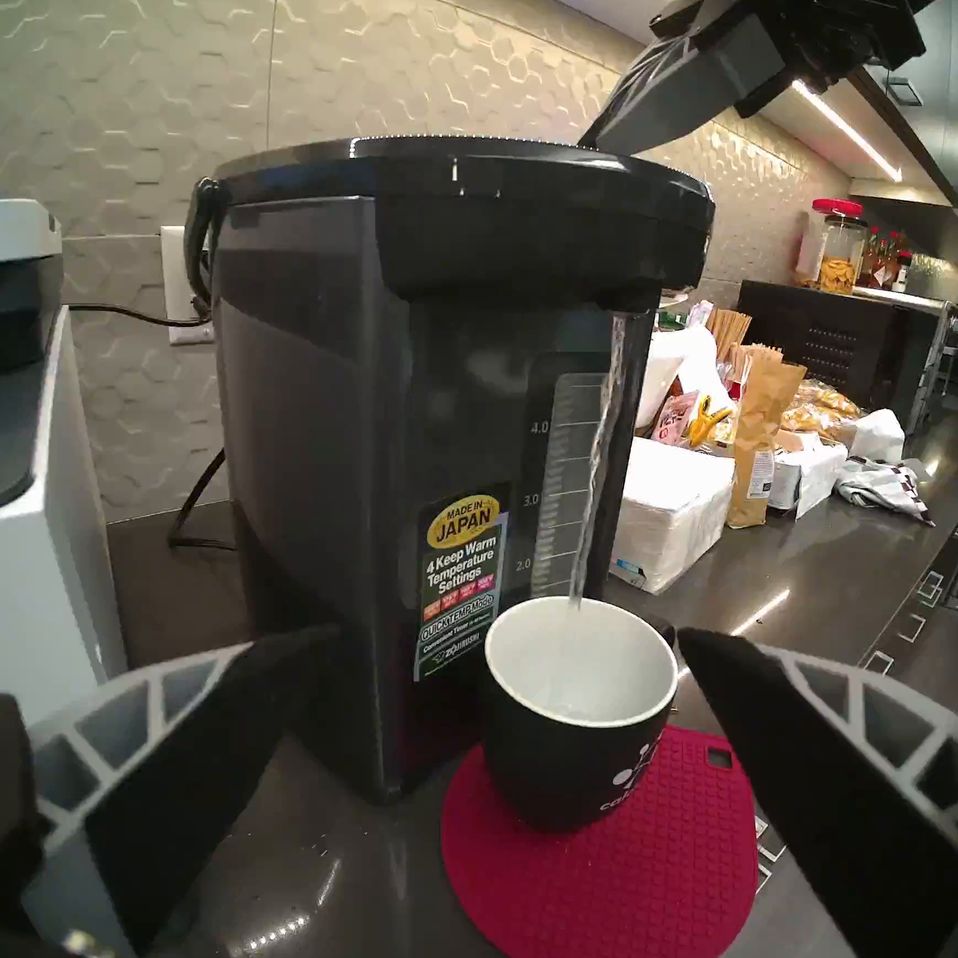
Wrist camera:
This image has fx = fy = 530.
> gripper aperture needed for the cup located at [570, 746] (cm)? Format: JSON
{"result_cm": 8.4}
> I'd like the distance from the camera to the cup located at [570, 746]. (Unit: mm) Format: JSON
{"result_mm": 227}
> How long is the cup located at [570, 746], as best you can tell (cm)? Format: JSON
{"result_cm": 11.9}
